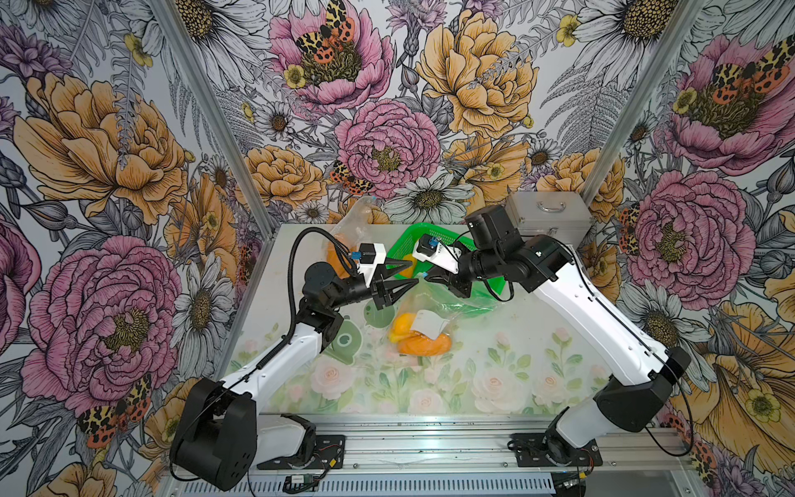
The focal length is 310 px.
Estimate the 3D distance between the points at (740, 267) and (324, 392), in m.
0.98
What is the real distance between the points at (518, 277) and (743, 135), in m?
0.58
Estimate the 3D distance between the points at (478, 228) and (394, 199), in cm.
67.8
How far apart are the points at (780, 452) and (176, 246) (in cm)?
131.7
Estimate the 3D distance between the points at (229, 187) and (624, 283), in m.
1.28
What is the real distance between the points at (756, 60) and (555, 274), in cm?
62.2
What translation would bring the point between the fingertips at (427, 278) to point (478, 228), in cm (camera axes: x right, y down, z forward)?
7.7, -9.6, -15.6
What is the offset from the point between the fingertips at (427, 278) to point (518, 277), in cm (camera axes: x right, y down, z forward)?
12.7, -1.6, -20.7
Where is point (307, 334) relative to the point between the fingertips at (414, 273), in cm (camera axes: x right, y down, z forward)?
-19.8, 10.6, -10.8
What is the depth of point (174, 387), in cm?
76.9
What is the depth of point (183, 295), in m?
0.80
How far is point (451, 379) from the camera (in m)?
0.87
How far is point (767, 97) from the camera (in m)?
0.58
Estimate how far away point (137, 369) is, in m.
0.66
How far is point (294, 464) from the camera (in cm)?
72.5
